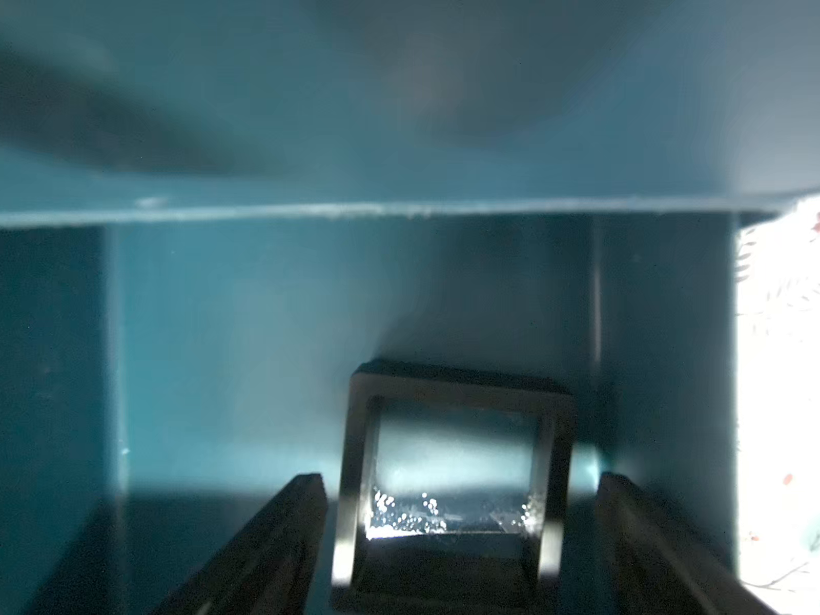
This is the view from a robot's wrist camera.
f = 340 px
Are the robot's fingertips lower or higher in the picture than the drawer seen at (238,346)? lower
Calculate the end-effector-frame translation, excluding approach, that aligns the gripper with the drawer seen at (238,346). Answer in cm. left by 8.1, up by 1.8
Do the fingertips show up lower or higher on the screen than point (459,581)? higher
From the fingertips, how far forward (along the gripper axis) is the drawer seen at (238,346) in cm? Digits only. 4.2
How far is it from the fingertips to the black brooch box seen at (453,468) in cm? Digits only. 2.9
